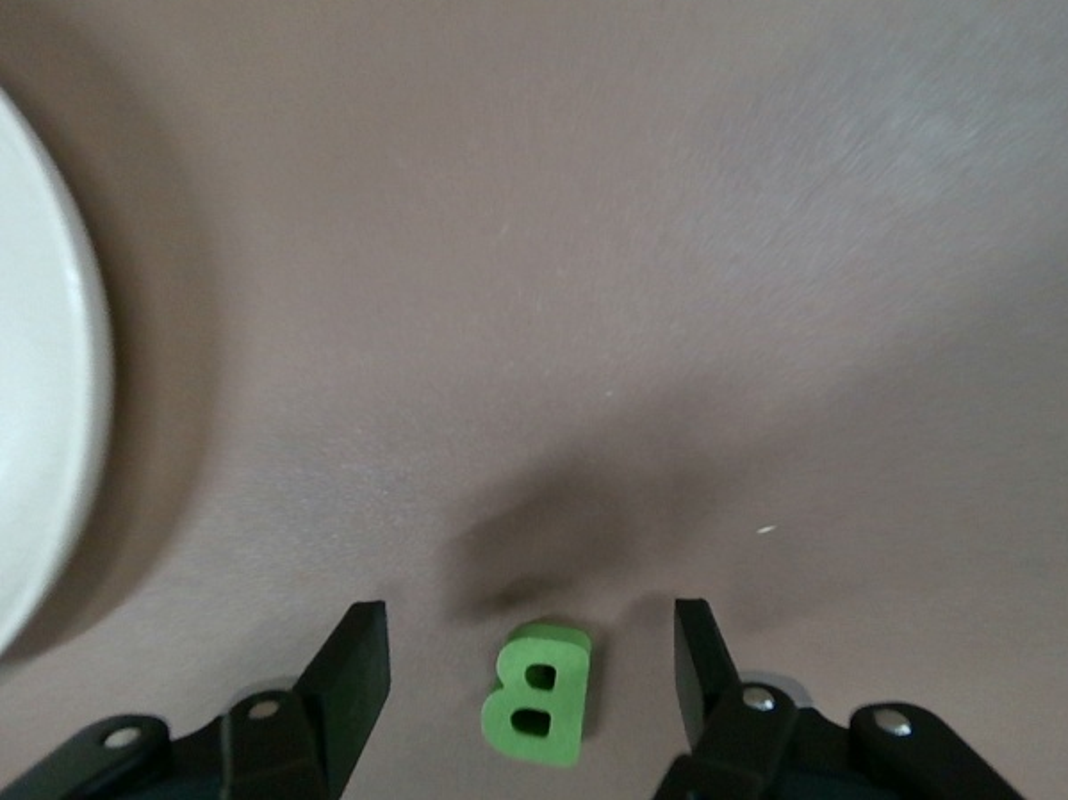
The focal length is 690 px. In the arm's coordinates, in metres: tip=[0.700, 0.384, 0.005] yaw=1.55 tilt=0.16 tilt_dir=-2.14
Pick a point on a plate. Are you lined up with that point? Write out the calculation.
Plate: at (54, 302)
Spot straight below the gripper: (535, 612)
Gap right in the image ≈ -0.117 m
Gap up in the image ≈ 0.080 m
Image right, in the arm's axes = (cos(yaw), sin(yaw)) = (cos(1.55), sin(1.55)) = (0.021, 1.000)
Image up, in the arm's axes = (-sin(yaw), cos(yaw)) = (-1.000, 0.021)
Move = gap right * image right + gap up * image up = -0.117 * (0.021, 1.000) + 0.080 * (-1.000, 0.021) = (-0.082, -0.115) m
New position = tip + move = (0.700, 0.384) + (-0.082, -0.115) = (0.618, 0.269) m
Distance to move = sqrt((-0.082)^2 + (-0.115)^2) = 0.141 m
Lined up (within 0.02 m)? 0.141 >= 0.02, so no
